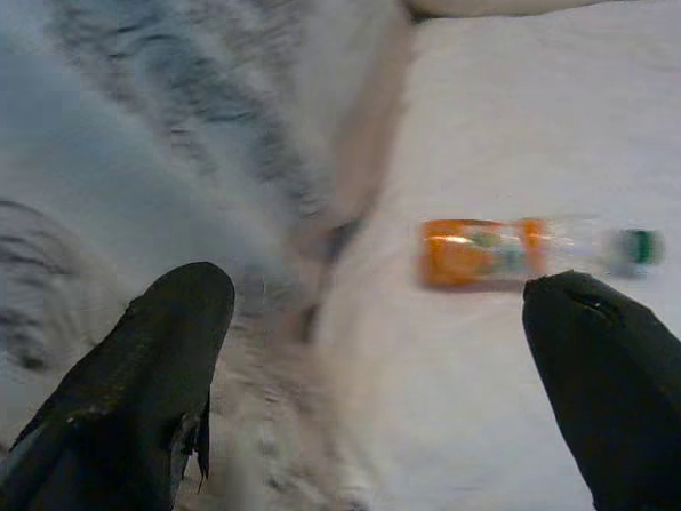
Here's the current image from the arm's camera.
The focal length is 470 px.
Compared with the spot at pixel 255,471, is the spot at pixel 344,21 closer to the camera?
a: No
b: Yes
a
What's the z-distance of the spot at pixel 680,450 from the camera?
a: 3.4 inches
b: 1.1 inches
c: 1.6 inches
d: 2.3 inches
d
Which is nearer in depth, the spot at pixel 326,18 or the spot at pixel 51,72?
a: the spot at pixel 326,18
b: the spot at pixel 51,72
b
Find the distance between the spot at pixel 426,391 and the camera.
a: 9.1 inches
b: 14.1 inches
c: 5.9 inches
b
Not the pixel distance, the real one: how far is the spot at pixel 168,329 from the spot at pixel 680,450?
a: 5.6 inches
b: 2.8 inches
b
